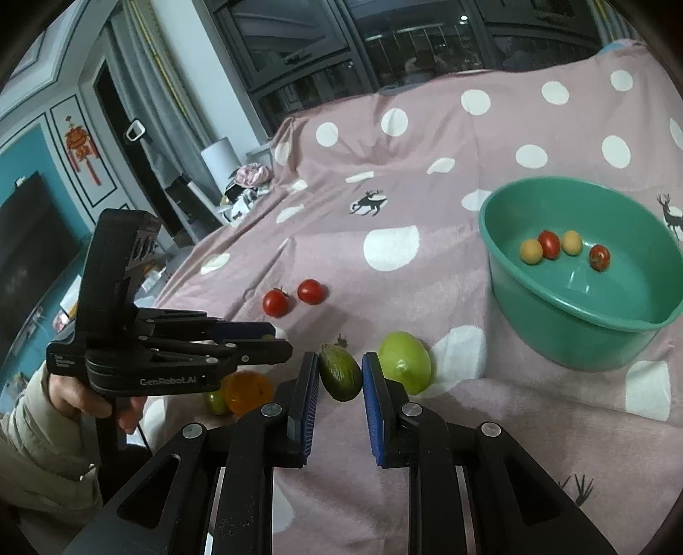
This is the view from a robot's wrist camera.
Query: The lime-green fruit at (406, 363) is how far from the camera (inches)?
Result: Approximately 6.7in.
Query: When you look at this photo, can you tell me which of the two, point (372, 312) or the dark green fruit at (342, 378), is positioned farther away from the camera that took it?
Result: Point (372, 312).
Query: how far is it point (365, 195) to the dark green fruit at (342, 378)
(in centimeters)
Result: They're about 44.7cm apart.
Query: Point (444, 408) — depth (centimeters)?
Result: About 13.2cm.
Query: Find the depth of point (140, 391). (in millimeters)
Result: It's about 102mm away.
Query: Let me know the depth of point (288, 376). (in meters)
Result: I'd estimate 0.236m.
